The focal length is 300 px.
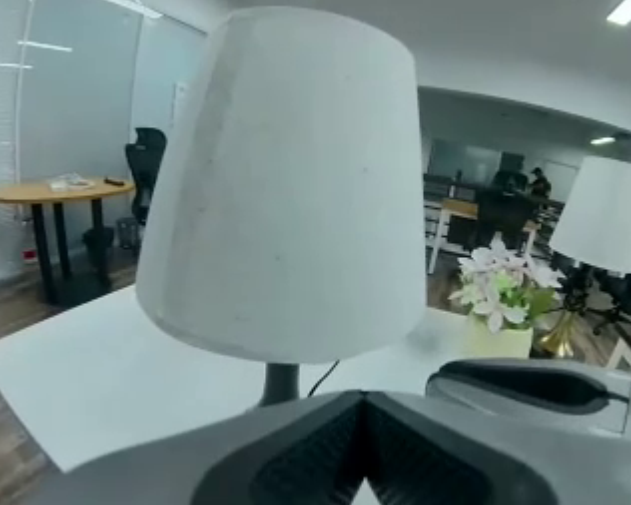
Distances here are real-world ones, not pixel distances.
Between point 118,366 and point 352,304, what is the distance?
0.39 meters

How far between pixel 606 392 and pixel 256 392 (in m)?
0.36

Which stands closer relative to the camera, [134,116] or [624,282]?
[624,282]

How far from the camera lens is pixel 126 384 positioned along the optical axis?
34.1cm

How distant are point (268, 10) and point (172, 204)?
0.11m

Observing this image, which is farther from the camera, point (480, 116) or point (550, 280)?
point (480, 116)

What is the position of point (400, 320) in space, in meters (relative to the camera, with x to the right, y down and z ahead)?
(0.045, 0.037, 0.154)

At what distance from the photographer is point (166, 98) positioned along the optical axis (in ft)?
9.54

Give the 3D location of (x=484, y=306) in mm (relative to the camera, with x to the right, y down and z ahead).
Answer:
(234, 78, 378)

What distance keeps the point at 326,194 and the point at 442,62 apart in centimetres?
393.1

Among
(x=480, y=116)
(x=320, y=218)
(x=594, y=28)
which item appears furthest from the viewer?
(x=480, y=116)

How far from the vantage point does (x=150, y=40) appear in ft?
8.20

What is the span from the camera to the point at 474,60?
2.81 metres

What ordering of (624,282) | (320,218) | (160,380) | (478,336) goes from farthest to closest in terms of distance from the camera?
(624,282) > (478,336) > (160,380) > (320,218)

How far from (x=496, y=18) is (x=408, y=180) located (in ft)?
12.98

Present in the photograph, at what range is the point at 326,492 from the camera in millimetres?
82

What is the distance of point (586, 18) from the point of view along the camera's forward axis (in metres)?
1.93

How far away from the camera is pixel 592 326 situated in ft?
6.99

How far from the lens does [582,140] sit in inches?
122.92

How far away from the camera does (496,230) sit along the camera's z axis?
2384mm

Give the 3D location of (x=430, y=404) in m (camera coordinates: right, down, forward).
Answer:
(0.038, 0.053, 0.092)

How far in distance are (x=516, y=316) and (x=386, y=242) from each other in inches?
13.44

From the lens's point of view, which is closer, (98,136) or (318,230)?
(318,230)
